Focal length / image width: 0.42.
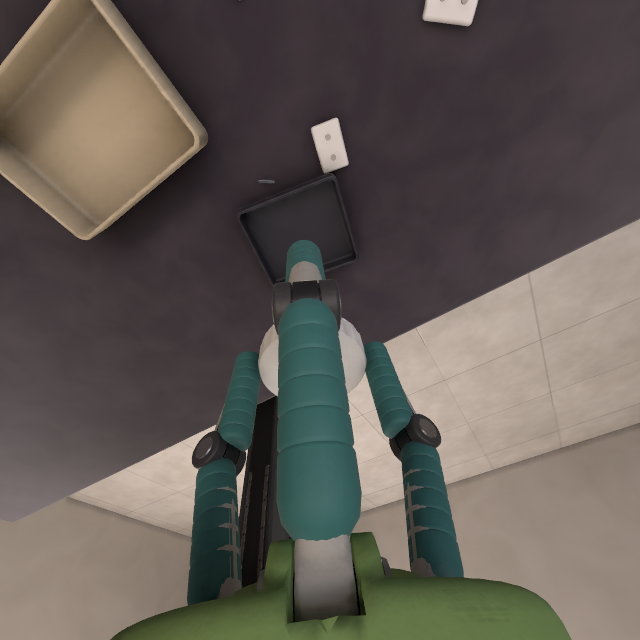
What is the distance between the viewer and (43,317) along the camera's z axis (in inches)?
11.93

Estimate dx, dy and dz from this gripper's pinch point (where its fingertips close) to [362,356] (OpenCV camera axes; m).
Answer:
(0.024, 0.008, 0.004)

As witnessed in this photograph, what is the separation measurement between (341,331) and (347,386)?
0.117 feet

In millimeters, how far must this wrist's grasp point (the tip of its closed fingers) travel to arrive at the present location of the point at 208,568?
83

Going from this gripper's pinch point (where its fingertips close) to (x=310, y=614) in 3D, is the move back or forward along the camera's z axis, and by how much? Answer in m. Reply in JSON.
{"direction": "back", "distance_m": 0.097}

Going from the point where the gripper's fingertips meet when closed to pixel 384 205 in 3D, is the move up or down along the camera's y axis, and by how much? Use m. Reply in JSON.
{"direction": "up", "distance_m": 0.112}

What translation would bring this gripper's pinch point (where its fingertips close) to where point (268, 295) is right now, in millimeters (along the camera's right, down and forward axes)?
(-50, -35, 175)

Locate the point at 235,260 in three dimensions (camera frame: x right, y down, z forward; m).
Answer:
(-0.082, -0.058, 0.281)

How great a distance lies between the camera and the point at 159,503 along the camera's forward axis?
2181 mm

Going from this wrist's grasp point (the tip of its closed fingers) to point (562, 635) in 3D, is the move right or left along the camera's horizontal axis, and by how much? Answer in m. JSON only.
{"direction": "right", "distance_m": 0.038}

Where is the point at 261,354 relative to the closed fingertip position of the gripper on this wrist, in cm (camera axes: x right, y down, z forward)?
(-2.3, 0.7, 0.5)

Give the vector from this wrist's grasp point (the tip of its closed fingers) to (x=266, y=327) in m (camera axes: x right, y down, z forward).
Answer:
(-0.057, -0.001, 0.200)

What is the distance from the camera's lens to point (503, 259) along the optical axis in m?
0.302

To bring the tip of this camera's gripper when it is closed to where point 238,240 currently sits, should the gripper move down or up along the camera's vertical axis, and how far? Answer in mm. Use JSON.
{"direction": "up", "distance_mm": 83}

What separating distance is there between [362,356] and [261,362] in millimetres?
47

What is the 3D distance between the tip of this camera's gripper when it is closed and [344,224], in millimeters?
165

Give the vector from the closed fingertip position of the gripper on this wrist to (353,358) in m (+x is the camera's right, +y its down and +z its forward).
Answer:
(0.020, 0.009, 0.004)

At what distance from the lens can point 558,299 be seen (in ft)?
4.219

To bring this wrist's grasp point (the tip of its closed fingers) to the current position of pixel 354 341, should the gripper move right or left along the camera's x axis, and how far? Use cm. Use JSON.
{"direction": "right", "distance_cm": 2.0}
